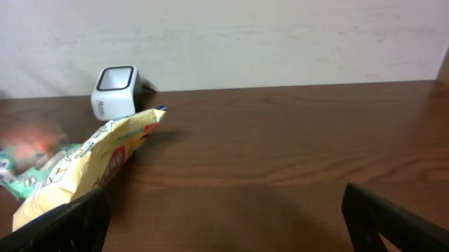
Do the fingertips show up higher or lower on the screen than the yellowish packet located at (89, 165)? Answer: lower
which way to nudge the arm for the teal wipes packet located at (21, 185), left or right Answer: left
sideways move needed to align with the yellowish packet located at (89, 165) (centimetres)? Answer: 14.7 centimetres to the left
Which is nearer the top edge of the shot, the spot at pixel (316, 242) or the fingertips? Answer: the fingertips
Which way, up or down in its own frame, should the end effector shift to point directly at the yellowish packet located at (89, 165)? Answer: down
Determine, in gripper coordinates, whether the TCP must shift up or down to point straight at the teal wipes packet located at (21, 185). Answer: down
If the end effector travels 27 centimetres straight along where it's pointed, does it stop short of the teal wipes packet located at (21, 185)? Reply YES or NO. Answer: NO
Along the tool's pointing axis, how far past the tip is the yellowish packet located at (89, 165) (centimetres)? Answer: 13.4 centimetres
